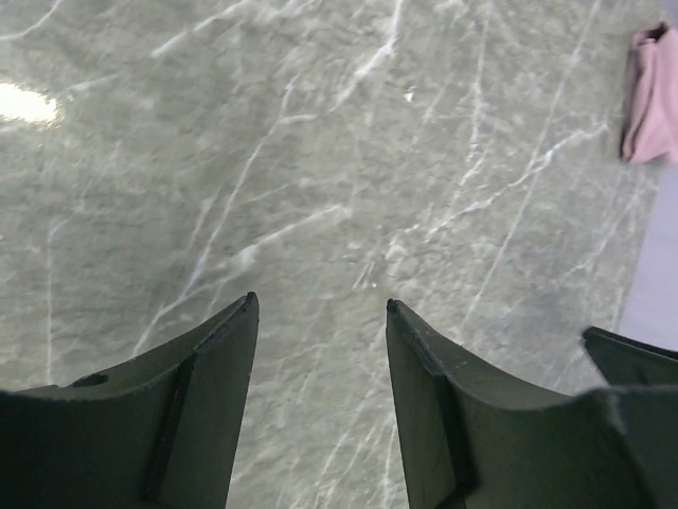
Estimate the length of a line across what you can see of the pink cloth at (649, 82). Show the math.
Real size: about 17.3 cm
Endpoints: (649, 29), (649, 160)
Size in the image = 160 - 29 = 131 px
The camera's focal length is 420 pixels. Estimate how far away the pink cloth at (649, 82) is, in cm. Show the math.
Distance = focal length * real size / size in the image = 420 * 17.3 / 131 = 55.5 cm
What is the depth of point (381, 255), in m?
0.355
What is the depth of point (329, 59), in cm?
29.1
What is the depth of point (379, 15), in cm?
30.8
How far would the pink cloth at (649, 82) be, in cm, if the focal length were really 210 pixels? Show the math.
Distance = focal length * real size / size in the image = 210 * 17.3 / 131 = 27.7 cm
